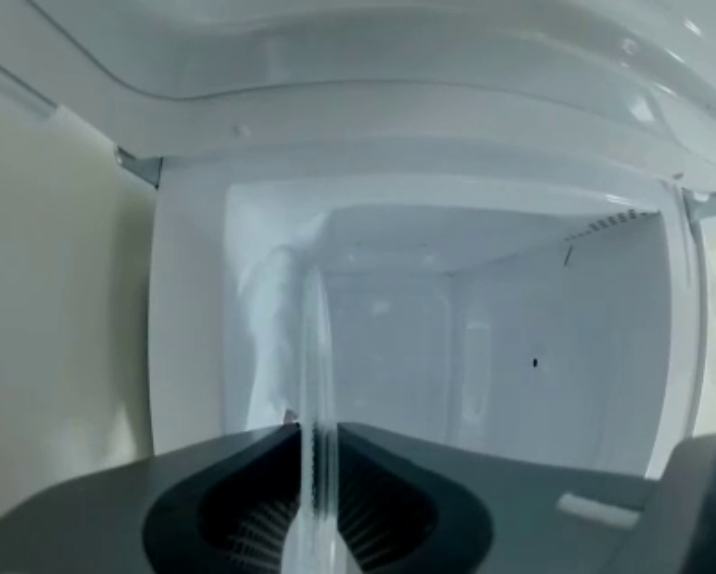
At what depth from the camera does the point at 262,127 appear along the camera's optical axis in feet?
0.206

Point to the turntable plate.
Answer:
[318,342]

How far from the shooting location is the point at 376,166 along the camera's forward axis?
78mm

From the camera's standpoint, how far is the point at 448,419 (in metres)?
0.320

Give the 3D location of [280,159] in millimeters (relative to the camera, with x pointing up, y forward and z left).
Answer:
(39, 76, 23)

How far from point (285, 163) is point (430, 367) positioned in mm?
311

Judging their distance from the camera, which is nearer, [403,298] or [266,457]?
[266,457]

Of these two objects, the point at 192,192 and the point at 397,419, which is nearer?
the point at 192,192

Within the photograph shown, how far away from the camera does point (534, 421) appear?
0.189m

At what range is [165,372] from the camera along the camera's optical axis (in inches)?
2.81

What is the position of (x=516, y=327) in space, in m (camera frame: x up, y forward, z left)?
(-0.034, 0.222, -0.138)

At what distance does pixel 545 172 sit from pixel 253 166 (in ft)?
0.306

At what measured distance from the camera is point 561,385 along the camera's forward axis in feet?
0.530

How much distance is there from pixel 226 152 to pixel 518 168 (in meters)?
0.093

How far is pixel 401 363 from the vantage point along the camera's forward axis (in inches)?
13.10

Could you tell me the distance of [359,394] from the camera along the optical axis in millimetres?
326

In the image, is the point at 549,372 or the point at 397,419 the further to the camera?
the point at 397,419
